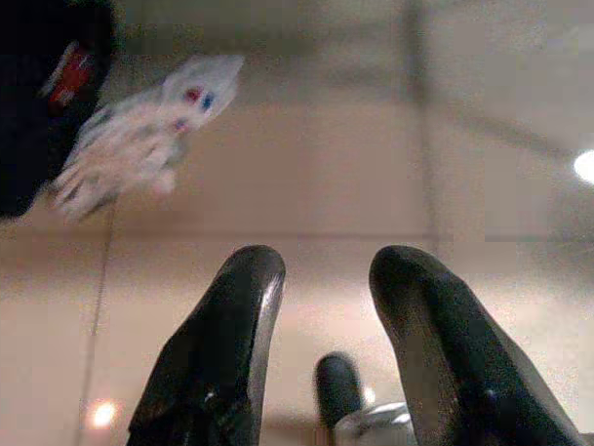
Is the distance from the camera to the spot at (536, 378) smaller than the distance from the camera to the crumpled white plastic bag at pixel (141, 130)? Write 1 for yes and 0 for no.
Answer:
1
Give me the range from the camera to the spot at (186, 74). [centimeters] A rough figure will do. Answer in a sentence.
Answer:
Seen from the camera, the spot at (186, 74) lies at a depth of 68 centimeters.
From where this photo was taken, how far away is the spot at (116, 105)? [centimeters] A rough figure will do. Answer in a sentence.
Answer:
The z-distance from the camera to the spot at (116, 105) is 63 centimeters.
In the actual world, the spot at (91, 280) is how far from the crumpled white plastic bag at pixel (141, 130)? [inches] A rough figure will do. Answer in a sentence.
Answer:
The segment joining the spot at (91, 280) and the crumpled white plastic bag at pixel (141, 130) has a length of 10 inches.
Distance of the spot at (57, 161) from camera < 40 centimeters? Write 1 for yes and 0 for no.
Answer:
0
